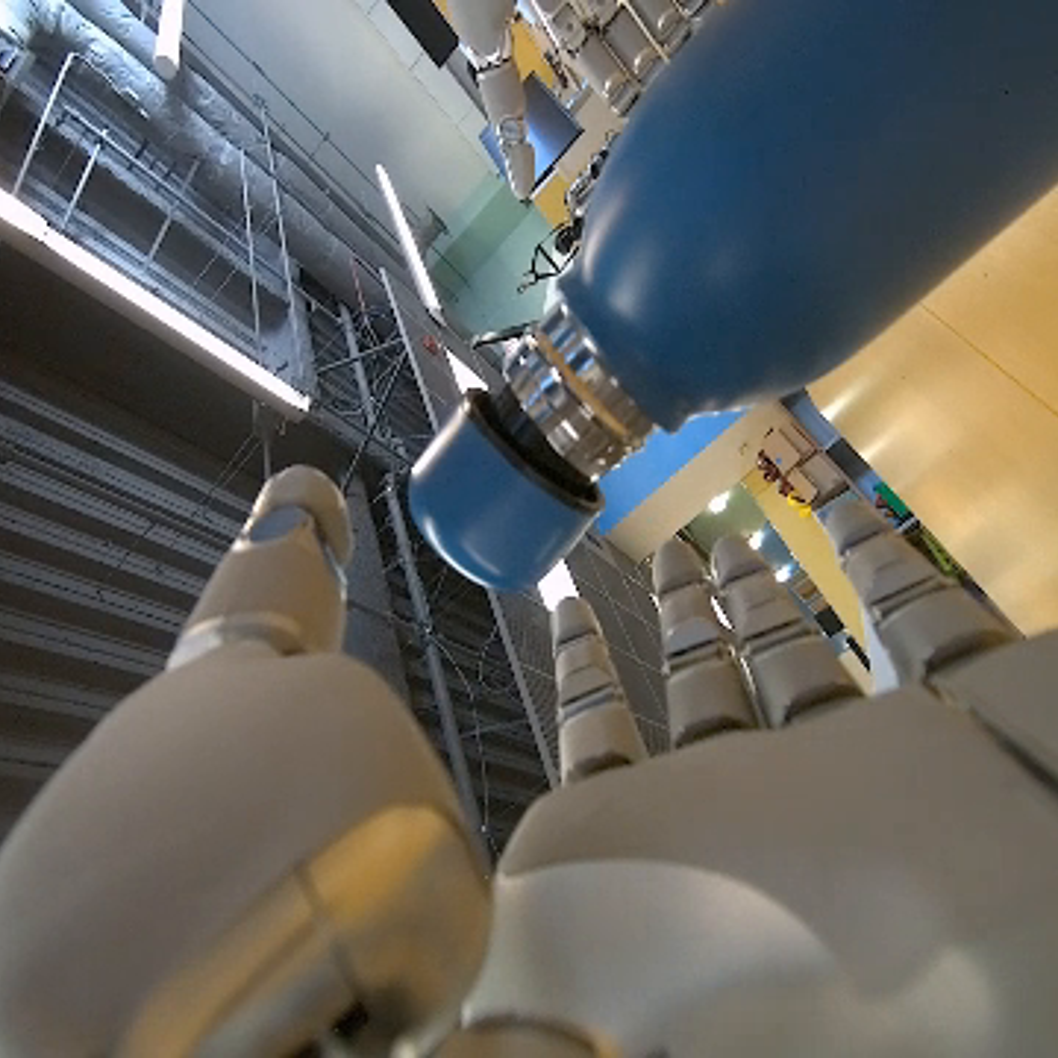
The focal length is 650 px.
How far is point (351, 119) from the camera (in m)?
5.246
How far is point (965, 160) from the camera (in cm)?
10.7
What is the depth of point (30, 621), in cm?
267.9
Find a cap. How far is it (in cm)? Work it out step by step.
Location: (486, 501)
Opposite edges: (439, 435), (556, 559)
Apparent size = sqrt((556 - 439)^2 + (559 - 435)^2) = 170 px
Physical size: about 3.8 cm
Depth = focal length * physical size / apparent size = 650 * 3.8 / 170 = 14.5 cm
